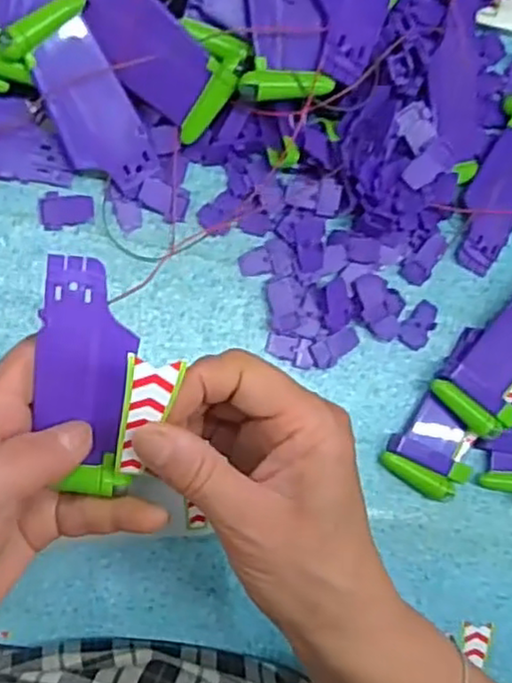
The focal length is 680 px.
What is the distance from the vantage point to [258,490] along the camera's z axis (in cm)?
24.3

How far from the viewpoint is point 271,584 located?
0.794 feet

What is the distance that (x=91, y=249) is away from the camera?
33.8 cm

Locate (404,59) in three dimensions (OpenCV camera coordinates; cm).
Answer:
(6.5, -12.9, 35.4)

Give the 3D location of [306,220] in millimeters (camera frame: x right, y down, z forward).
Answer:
(22, -58, 364)

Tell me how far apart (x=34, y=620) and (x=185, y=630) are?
0.08 meters

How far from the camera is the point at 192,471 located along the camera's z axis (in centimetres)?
24.1

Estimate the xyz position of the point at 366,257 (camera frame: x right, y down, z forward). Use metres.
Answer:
(0.053, -0.040, 0.372)

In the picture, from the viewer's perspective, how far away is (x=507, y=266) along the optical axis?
1.346 feet

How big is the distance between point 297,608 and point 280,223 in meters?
0.20

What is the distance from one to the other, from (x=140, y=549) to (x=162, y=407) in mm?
129

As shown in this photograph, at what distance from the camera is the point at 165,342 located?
34.8 cm

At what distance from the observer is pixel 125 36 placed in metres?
0.32

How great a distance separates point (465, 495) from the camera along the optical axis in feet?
1.29

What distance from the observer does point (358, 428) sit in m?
0.38
